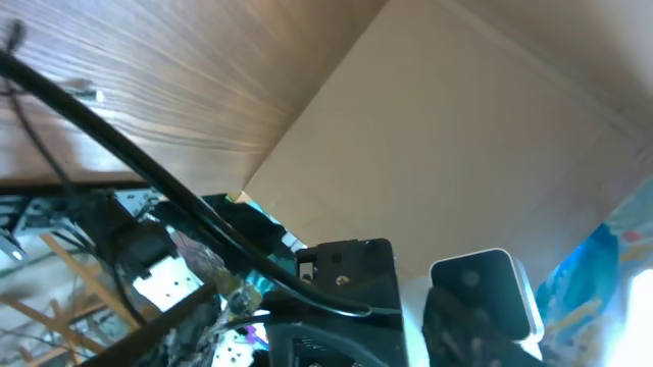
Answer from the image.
Need depth of the point at 529,15 from the camera. Use a full sentence.
The point at 529,15 appears at a camera distance of 73 cm.
I'd like to know which is nearer the camera: the point at 289,282 or the point at 476,75. Use a full sentence.
Weighing the point at 289,282 against the point at 476,75 for camera distance, the nearer is the point at 289,282.
What's the length of the vector from the point at 602,94 to the point at 476,75? Use a full sentence.
The vector from the point at 602,94 to the point at 476,75 has a length of 28 cm.
Distance of the point at 21,278 from the lens? Use a full sentence.
The distance between the lens and the point at 21,278 is 163 cm.
I need to know which is nearer the camera, the point at 318,237 or the point at 639,282. Use a full sentence.
Of the point at 318,237 and the point at 639,282, the one in front from the camera's view is the point at 318,237.
Estimate the distance from the camera to the point at 602,94. Use a full sentence.
The point at 602,94 is at a depth of 77 cm.
What distance separates the point at 639,282 from the point at 318,237? Use a full sentence.
The distance from the point at 639,282 to the point at 318,237 is 201 cm.
I'd like to know the distance between the point at 529,15 and the point at 289,282. Use a full sentence.
Taking depth into account, the point at 529,15 and the point at 289,282 are 87 cm apart.
